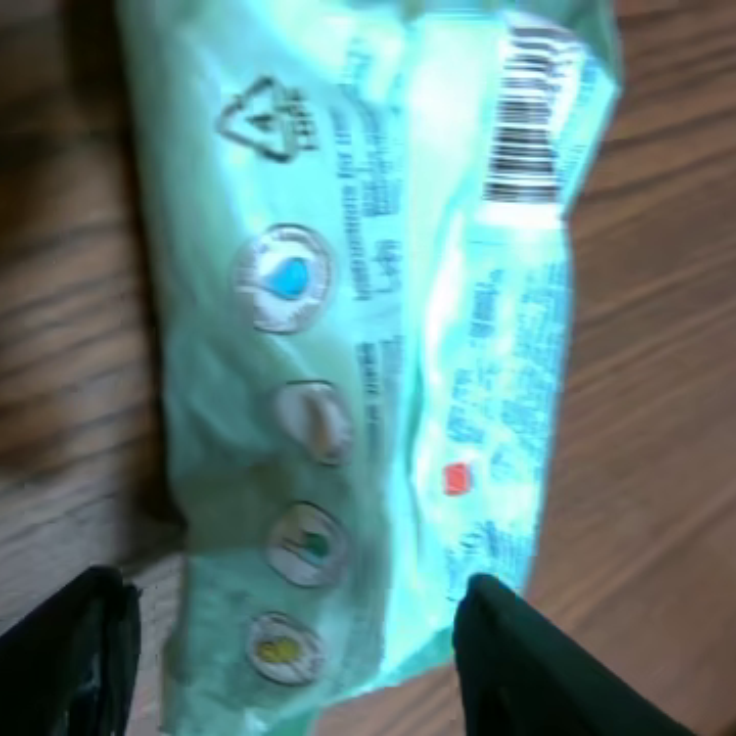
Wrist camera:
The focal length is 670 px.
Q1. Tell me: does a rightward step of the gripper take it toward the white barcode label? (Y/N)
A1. Y

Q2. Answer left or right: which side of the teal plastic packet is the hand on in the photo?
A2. left

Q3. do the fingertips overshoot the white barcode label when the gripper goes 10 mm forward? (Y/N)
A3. N

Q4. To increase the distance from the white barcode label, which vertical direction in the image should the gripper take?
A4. down

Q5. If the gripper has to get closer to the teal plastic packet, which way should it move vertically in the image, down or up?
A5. up

